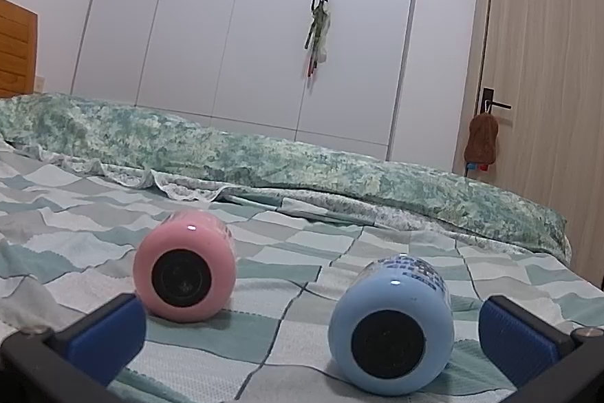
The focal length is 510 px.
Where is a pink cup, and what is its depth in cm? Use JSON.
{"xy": [184, 266], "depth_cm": 37.5}
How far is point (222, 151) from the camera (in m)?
1.287
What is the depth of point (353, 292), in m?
0.323
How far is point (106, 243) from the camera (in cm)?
55.9
